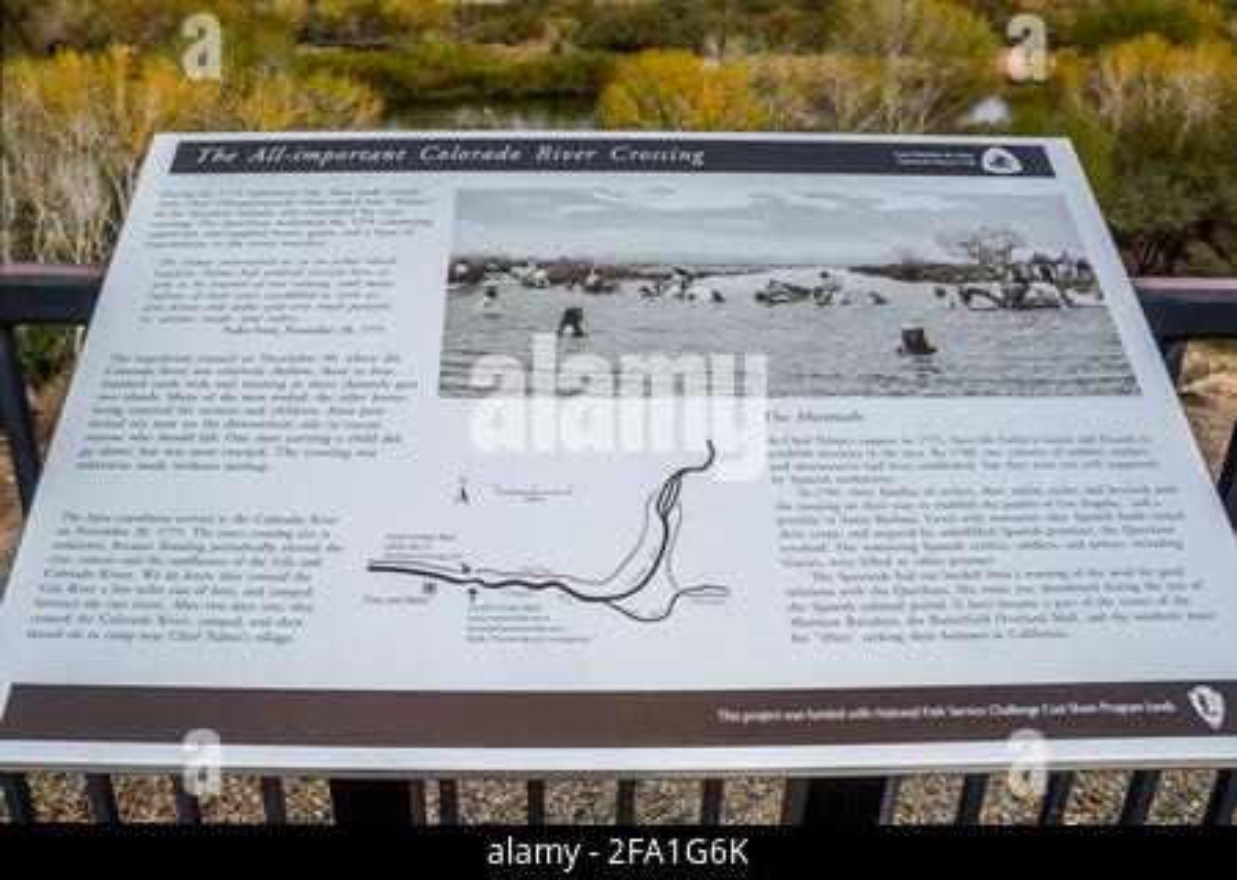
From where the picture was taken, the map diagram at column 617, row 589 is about 1079 millimeters away.
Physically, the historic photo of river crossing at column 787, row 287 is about 494 millimeters in length.
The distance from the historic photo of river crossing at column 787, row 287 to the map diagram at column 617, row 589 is 278 millimeters.
